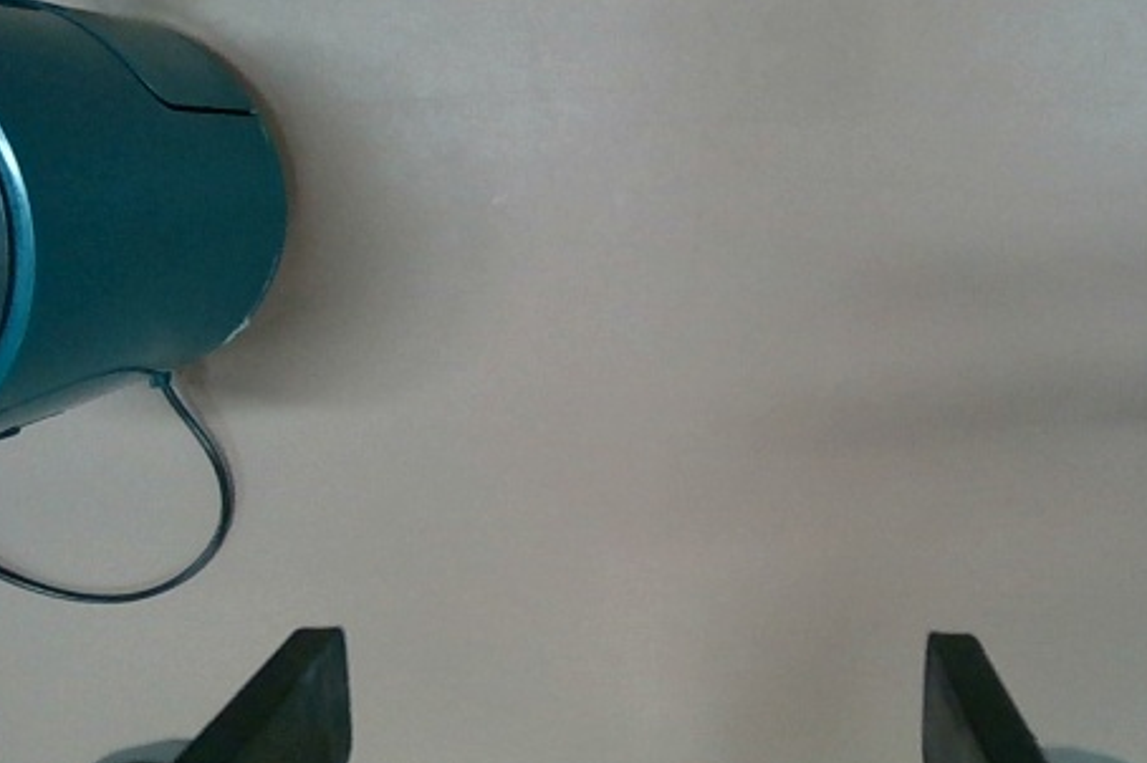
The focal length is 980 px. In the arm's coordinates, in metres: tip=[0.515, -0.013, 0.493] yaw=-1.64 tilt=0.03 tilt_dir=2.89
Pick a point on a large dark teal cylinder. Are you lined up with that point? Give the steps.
Large dark teal cylinder: pixel (87, 188)
Spot straight below the gripper: (687, 330)
Gap right in the picture ≈ -0.262 m
Gap up in the picture ≈ 0.097 m
Picture right, in the arm's axes = (cos(yaw), sin(yaw)) = (cos(-1.64), sin(-1.64)) = (-0.069, -0.998)
Picture up, in the arm's axes = (-sin(yaw), cos(yaw)) = (0.998, -0.069)
Move = gap right * picture right + gap up * picture up = -0.262 * (-0.069, -0.998) + 0.097 * (0.998, -0.069) = (0.115, 0.255) m
Target = tip + move = (0.515, -0.013) + (0.115, 0.255) = (0.630, 0.242) m
Distance to move = sqrt(0.115^2 + 0.255^2) = 0.280 m
Lined up (within 0.02 m)? 0.280 >= 0.02, so no
